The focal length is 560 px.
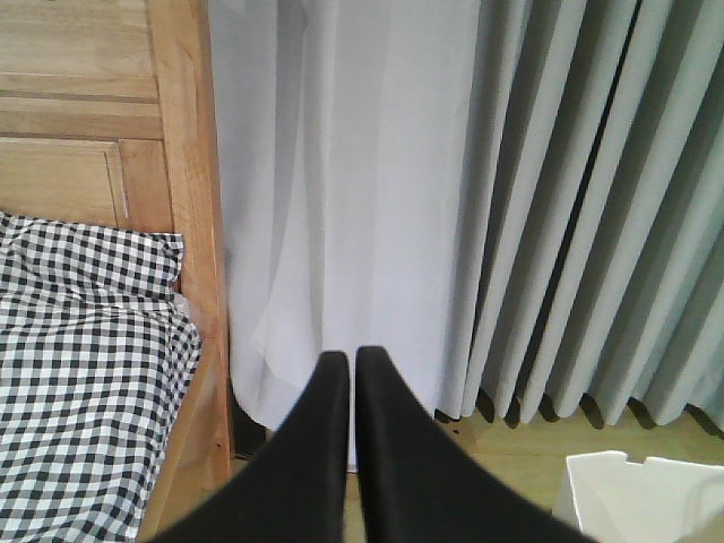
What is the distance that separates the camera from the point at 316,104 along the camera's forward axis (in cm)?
85.4

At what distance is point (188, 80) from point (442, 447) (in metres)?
0.76

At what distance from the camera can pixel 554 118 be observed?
1.00m

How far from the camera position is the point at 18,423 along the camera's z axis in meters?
0.62

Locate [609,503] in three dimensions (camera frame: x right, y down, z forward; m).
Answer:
(0.341, 0.338, 0.747)

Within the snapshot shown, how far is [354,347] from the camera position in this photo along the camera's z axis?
1.04 m

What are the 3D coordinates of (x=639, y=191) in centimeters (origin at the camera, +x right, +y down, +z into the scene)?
(55.1, -10.7, 107.8)

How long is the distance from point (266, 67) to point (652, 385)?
1.17m

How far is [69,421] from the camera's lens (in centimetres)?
63.0

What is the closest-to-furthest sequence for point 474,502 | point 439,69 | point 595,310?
point 474,502 < point 439,69 < point 595,310

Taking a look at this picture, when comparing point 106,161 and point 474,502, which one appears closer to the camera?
point 474,502

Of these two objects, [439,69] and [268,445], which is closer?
[268,445]

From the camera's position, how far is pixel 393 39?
85.9cm

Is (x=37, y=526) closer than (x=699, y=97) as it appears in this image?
Yes

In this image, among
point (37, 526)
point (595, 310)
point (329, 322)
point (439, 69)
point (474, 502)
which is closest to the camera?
point (474, 502)

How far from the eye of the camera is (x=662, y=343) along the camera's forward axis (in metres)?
1.31

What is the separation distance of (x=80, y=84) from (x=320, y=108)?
1.084 feet

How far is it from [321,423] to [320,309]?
35.60 inches

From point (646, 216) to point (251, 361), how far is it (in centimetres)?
81.2

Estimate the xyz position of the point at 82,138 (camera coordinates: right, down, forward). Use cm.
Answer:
(-38.1, -15.6, 80.3)

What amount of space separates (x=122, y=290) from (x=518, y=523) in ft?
2.80

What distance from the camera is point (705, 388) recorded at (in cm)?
138.1

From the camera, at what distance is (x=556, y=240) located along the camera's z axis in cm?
111.3
